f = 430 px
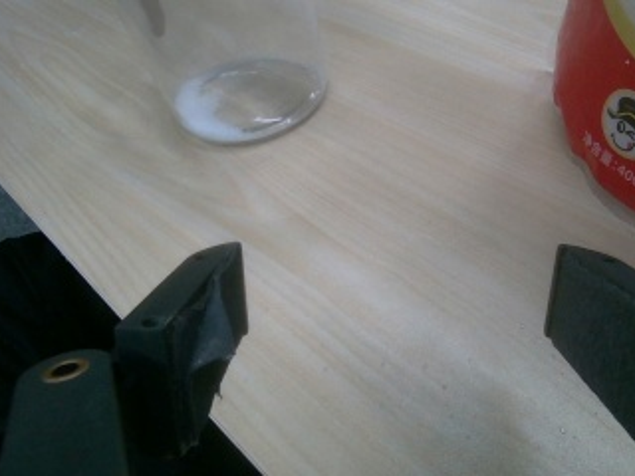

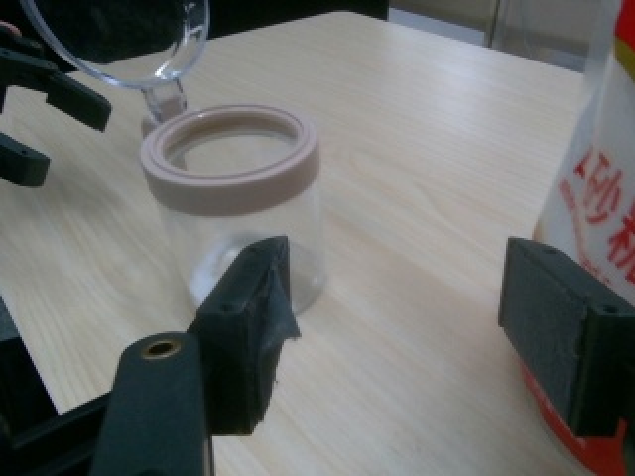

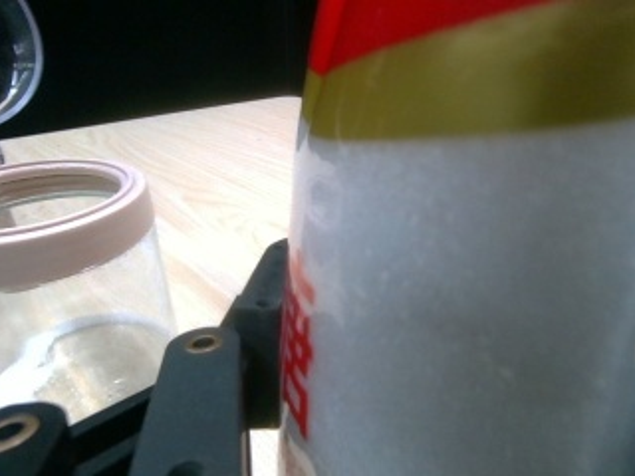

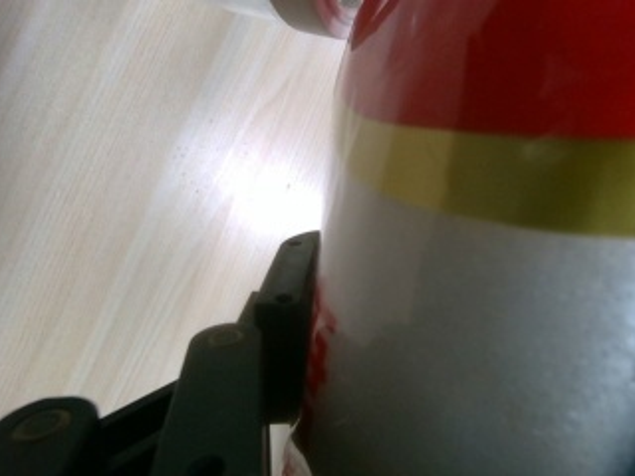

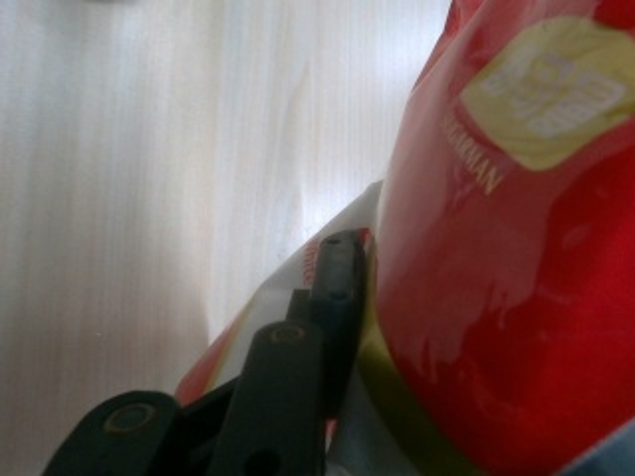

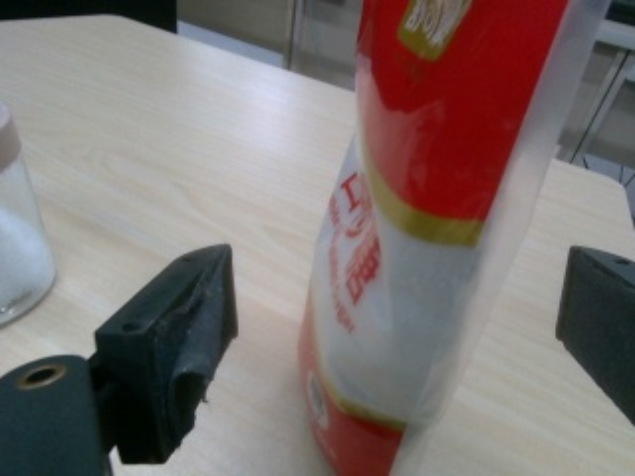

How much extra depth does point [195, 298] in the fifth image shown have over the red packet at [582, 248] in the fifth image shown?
16.1 centimeters
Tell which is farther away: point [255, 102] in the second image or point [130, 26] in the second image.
point [255, 102] in the second image
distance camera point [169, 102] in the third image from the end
20.9 centimeters
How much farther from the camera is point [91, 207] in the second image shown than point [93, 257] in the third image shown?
17.4 centimeters
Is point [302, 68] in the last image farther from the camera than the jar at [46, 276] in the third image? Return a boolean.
true
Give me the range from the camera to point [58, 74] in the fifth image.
16.4 centimeters
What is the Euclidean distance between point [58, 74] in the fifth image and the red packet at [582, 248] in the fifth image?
18.0 centimeters
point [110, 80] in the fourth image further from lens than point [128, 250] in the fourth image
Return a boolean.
false
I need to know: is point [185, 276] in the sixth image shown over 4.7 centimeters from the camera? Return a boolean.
true
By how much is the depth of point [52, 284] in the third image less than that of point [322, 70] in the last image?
154.2 centimeters
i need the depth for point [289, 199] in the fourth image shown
35.7 centimeters
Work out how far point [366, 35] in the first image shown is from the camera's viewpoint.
24.4 centimeters
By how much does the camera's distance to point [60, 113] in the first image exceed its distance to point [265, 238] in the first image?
7.4 centimeters
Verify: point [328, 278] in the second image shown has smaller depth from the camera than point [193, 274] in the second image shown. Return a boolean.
false
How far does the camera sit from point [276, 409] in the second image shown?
19.7 centimeters
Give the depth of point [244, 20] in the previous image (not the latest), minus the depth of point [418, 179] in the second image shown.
-9.3 centimeters
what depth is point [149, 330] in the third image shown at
18.9 centimeters
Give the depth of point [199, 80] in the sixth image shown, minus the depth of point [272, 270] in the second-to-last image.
28.7 centimeters
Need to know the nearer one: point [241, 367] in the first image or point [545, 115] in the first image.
point [241, 367] in the first image
